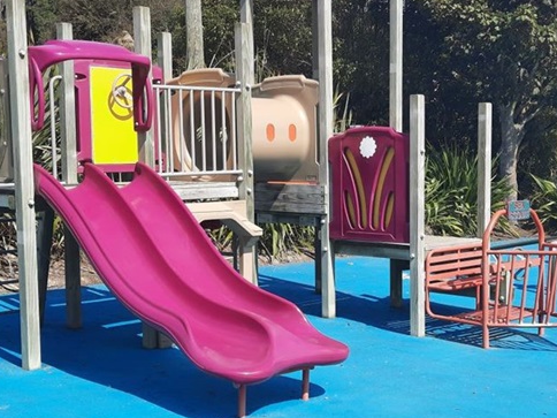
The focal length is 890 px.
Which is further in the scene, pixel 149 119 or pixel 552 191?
pixel 552 191

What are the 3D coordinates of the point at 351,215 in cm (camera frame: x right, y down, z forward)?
(61, 5, 746)

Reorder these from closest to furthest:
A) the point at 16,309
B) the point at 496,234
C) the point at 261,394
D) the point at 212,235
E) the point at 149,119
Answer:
the point at 261,394, the point at 149,119, the point at 16,309, the point at 212,235, the point at 496,234

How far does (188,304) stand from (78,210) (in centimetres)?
106

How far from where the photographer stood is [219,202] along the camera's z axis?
7.05 meters

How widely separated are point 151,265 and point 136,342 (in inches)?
55.6

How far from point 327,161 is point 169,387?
255 cm

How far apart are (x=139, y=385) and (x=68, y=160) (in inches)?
66.0

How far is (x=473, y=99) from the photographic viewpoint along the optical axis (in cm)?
1582

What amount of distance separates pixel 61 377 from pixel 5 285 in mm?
3586

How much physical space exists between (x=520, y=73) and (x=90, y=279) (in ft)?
28.2

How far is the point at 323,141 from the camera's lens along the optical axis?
7426 mm

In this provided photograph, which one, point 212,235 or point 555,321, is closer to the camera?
point 555,321

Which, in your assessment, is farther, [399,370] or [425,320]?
[425,320]

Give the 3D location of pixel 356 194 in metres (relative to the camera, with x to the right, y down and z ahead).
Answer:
(0.65, -0.13, 7.40)

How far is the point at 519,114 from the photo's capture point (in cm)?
1585

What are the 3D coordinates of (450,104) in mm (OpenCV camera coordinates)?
(3186, -1938, 16254)

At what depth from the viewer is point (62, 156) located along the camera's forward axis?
6418 mm

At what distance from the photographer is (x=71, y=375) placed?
237 inches

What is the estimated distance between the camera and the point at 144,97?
6.67 m

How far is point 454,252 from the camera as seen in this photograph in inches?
289

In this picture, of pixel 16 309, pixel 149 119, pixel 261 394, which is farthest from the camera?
pixel 16 309

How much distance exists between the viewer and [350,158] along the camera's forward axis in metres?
7.39
